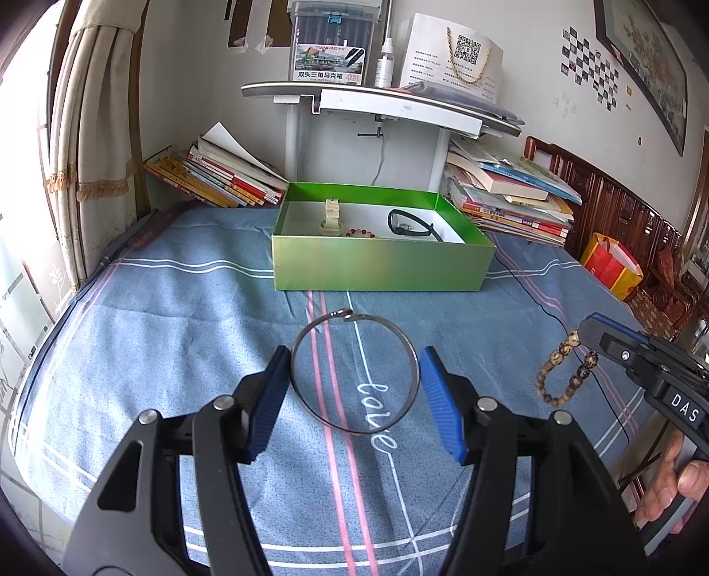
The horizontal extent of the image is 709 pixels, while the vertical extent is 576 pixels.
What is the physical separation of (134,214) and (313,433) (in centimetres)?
47.8

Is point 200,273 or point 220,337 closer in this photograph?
point 220,337

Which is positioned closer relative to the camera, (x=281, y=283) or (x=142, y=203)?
(x=281, y=283)

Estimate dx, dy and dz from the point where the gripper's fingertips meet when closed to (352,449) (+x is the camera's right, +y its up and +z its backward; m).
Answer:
(-0.001, -0.091, -0.045)

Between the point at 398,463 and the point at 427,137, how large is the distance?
0.677 meters

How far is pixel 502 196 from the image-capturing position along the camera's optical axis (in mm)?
468

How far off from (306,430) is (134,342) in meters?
0.209

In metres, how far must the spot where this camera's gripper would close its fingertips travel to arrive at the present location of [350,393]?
0.108

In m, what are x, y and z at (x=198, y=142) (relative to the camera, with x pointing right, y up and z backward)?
(-0.281, 0.250, -0.387)

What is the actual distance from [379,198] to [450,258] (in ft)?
0.682

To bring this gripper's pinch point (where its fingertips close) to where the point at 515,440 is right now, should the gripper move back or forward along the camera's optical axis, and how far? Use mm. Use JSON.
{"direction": "back", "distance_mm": 74}

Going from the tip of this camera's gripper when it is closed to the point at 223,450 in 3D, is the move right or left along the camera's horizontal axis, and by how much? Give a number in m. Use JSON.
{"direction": "left", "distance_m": 0.033}

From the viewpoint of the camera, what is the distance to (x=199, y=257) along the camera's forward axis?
1.149ft

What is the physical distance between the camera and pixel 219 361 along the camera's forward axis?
0.226 meters

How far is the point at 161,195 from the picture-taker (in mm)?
461

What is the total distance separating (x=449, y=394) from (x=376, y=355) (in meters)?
0.178

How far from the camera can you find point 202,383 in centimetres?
20.2

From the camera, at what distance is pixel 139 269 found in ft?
1.025

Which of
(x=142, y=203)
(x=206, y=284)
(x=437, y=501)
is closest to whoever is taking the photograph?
(x=437, y=501)

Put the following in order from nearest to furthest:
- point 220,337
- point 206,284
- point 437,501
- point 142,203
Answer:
point 437,501
point 220,337
point 206,284
point 142,203

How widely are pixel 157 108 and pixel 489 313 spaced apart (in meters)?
0.726

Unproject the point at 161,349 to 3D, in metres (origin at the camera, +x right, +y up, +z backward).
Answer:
(-0.196, -0.069, -0.219)

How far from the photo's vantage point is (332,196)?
1.498 ft

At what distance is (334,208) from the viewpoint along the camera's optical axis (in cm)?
40.0

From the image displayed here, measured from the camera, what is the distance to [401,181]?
0.680 metres

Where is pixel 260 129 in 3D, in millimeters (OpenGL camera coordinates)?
(-220, 357, -542)
